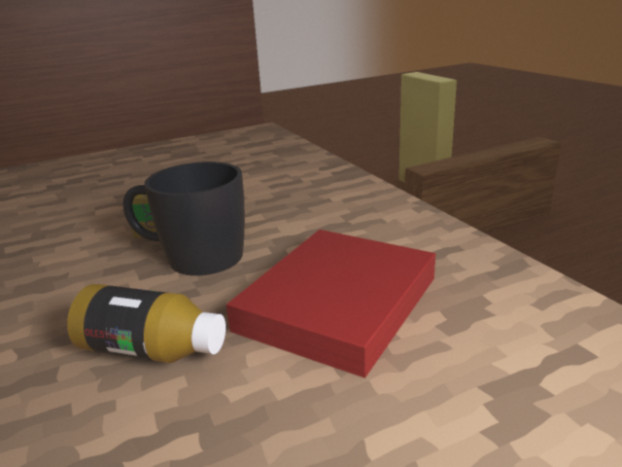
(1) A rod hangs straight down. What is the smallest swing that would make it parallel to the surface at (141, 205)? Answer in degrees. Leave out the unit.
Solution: 0
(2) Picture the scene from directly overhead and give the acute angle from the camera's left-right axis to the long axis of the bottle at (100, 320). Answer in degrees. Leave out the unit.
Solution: 16
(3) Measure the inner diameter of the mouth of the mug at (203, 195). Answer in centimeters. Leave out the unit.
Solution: 9
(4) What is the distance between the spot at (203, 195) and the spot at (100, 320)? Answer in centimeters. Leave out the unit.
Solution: 15
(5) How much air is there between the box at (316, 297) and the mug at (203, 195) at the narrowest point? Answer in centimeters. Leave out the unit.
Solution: 6
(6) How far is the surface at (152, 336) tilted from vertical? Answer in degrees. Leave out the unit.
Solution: 22
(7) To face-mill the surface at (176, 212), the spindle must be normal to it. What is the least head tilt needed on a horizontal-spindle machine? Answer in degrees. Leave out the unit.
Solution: 2
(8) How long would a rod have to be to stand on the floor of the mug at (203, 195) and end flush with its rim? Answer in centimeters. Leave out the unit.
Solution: 8
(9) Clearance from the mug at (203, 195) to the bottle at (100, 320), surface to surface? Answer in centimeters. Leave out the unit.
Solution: 9
